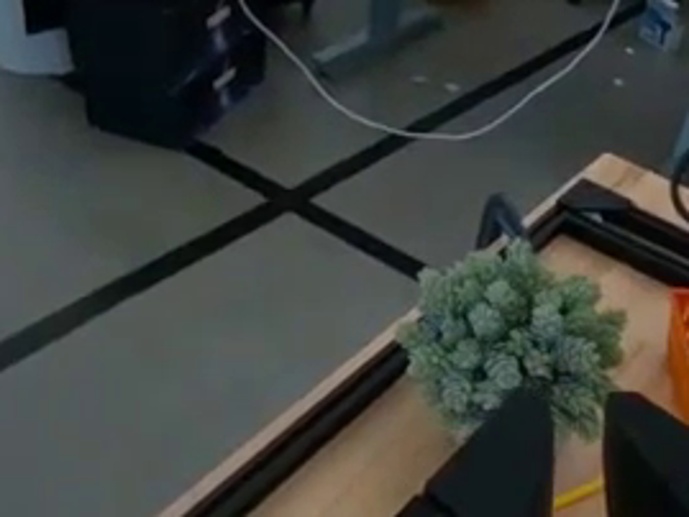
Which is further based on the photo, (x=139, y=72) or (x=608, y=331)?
(x=139, y=72)

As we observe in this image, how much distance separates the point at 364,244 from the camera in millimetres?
2167

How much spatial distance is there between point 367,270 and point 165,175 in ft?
2.075

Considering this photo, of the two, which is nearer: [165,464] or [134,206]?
[165,464]

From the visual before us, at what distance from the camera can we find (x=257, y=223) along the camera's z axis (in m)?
2.200

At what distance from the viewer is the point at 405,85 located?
9.576 feet

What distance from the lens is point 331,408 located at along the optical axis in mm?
597

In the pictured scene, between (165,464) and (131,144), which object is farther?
(131,144)

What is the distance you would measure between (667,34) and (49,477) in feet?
9.606

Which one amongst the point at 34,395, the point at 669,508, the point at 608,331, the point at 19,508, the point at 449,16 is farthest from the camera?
the point at 449,16

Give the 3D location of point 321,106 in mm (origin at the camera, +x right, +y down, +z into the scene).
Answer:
(-59, -482, 2729)

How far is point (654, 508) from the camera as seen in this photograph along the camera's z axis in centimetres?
7.6

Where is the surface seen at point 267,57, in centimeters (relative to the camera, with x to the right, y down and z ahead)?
(-24.0, -67.6, 293.6)

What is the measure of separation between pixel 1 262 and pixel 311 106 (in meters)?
1.079

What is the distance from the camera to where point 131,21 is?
2.214 meters

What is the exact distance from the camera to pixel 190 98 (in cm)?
240.4

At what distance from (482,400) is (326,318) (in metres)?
1.438

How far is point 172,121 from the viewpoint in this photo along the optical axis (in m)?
2.371

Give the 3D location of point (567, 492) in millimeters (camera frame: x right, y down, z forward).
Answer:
(154, 163, 554)

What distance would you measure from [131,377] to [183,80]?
92.8cm

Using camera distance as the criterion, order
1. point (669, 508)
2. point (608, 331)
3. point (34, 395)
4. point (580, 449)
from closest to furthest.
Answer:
point (669, 508)
point (608, 331)
point (580, 449)
point (34, 395)

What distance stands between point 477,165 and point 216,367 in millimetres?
1129

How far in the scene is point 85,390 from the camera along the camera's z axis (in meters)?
1.723
